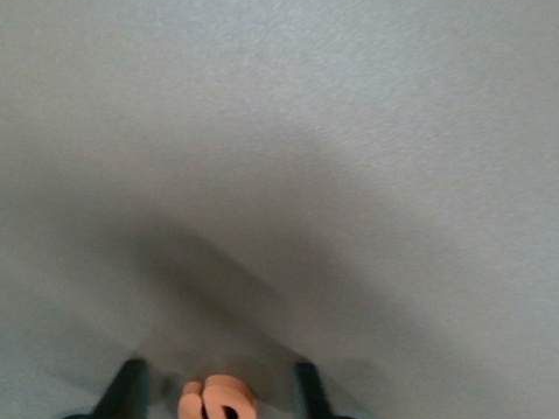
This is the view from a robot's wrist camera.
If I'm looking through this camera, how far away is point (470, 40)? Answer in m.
0.135 m
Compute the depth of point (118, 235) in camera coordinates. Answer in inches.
5.5 in
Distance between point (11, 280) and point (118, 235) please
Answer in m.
0.040 m
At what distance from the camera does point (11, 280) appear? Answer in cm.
14.2 cm
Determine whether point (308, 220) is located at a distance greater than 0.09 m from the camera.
yes
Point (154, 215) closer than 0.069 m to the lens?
no
